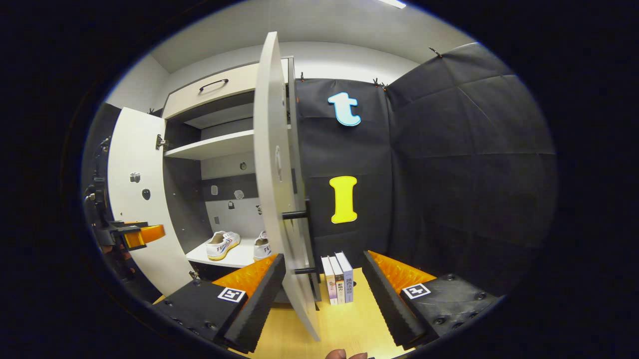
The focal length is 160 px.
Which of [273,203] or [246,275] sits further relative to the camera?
[273,203]

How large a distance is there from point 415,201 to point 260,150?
92.9 centimetres

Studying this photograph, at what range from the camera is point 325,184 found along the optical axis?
96.1 cm

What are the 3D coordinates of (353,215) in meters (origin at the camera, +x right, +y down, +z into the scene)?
(0.209, 0.233, 0.992)

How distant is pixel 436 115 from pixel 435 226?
650 millimetres

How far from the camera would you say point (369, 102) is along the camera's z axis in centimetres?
97.0

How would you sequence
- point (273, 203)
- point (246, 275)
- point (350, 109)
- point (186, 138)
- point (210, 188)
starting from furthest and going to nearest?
point (350, 109) > point (210, 188) > point (186, 138) > point (273, 203) > point (246, 275)

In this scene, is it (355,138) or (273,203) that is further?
(355,138)

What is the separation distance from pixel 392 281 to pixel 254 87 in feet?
1.86

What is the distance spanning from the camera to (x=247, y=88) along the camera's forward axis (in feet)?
1.23

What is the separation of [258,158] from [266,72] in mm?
126

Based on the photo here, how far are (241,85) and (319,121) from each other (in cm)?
61.6

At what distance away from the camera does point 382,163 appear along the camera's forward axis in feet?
3.26

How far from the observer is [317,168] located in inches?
37.34

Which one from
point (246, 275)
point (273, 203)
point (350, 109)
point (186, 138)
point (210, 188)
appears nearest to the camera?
point (246, 275)

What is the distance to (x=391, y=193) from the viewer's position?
101.5cm

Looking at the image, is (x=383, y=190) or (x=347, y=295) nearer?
(x=347, y=295)

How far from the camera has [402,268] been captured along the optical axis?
3.70 inches

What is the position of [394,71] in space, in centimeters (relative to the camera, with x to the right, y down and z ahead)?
(68.0, -117.6, 99.9)

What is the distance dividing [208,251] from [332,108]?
1088 millimetres

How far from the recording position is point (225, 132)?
63.5cm

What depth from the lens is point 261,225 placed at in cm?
68.5

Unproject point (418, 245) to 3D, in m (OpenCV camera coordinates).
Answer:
(0.592, 0.425, 0.769)
